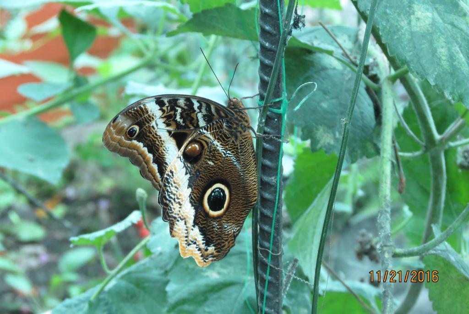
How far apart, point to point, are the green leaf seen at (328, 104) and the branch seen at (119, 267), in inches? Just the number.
5.7

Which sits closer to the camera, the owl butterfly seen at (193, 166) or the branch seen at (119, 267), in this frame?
owl butterfly

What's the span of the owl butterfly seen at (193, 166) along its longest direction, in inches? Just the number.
3.0

